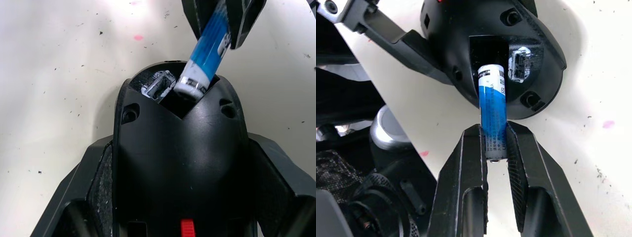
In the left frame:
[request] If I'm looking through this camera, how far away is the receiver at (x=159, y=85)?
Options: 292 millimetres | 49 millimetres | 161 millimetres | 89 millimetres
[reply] 89 millimetres
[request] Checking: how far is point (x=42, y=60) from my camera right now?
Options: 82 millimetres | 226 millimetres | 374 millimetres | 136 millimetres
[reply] 136 millimetres
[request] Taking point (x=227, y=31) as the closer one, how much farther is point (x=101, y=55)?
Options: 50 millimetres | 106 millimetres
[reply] 50 millimetres
